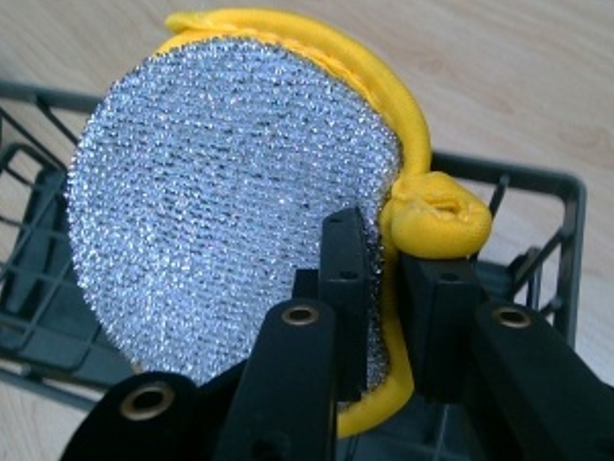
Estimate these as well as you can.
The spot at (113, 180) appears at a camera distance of 10.6 cm.
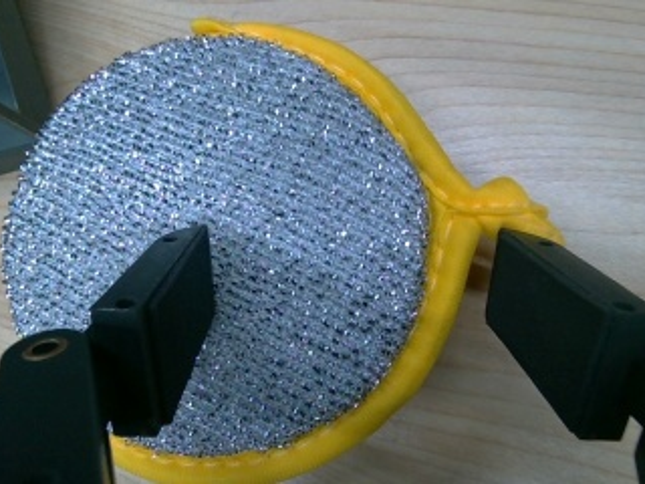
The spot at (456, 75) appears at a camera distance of 13.1 cm.
